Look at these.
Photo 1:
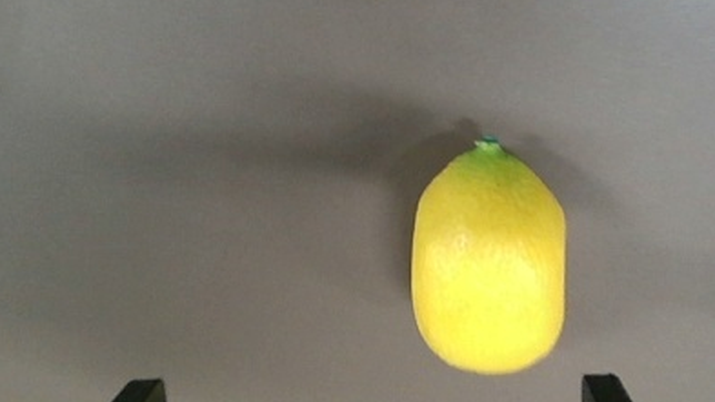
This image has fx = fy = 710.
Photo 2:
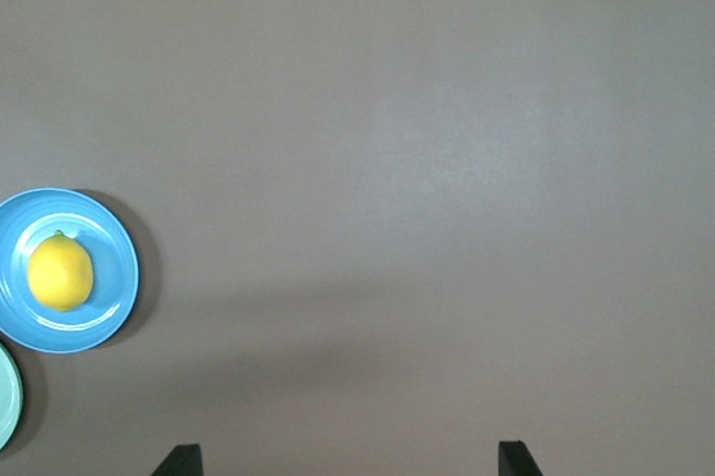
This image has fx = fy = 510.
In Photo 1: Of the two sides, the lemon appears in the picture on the right.
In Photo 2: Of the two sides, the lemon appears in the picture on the left.
